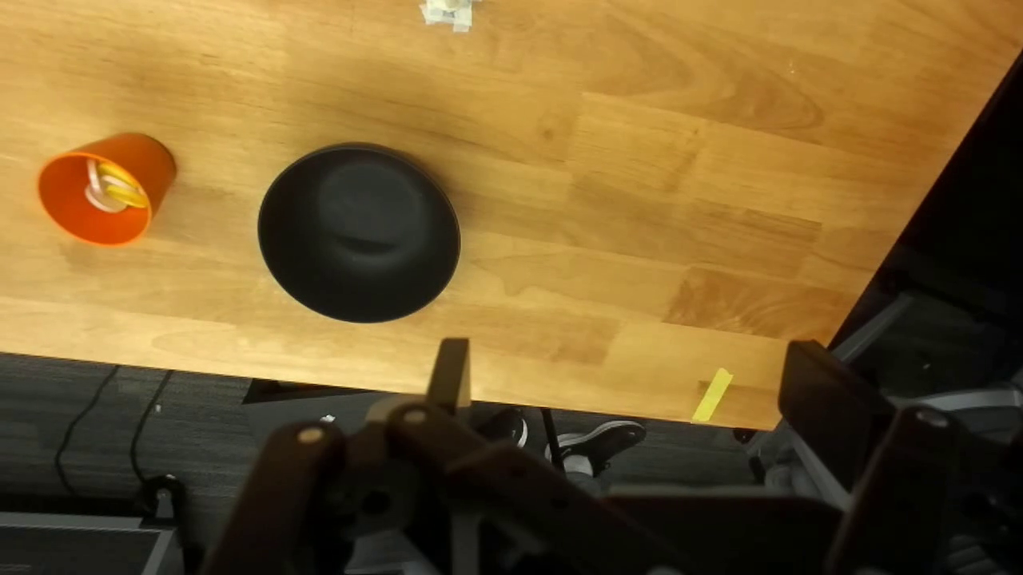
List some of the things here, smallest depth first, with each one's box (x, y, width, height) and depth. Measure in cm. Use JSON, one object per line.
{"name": "orange cup", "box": [38, 133, 139, 113], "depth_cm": 45.6}
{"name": "black bowl", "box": [258, 144, 202, 179], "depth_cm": 56.7}
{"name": "yellow tape strip", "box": [691, 368, 42, 54], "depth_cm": 73.2}
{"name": "black shoe", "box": [558, 420, 88, 57], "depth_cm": 182.7}

